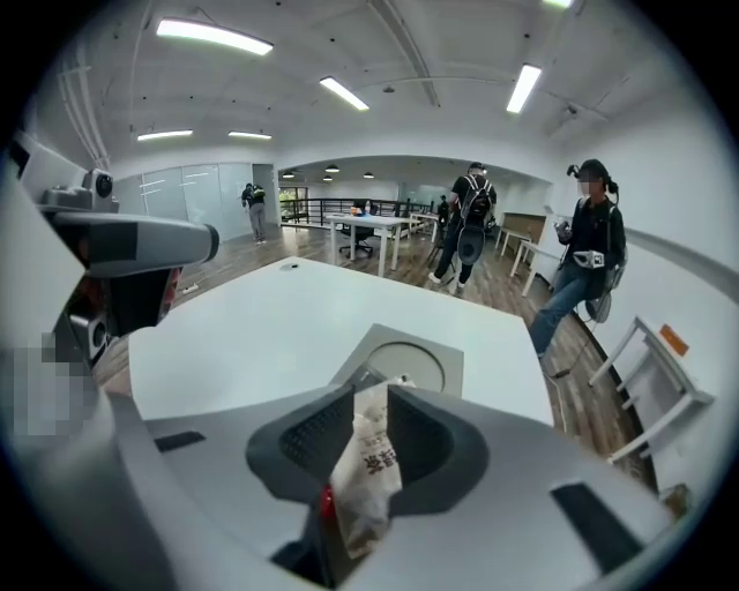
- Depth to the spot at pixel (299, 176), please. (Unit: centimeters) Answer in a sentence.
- From where the picture was taken, the spot at pixel (299, 176) is about 485.9 cm away.
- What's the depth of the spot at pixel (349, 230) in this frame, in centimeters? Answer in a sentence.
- In this image, the depth of the spot at pixel (349, 230) is roughly 274.4 cm.
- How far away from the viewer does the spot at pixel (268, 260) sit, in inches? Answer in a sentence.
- Along the camera's viewing axis, the spot at pixel (268, 260) is 108.9 in out.
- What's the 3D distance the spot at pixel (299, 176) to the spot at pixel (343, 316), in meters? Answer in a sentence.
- The spot at pixel (299, 176) and the spot at pixel (343, 316) sit about 6.609 m from each other.
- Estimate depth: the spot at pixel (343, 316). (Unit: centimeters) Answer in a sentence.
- Relative to the camera, the spot at pixel (343, 316) sits at a depth of 34.0 cm.
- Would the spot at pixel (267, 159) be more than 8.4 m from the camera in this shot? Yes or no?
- No.
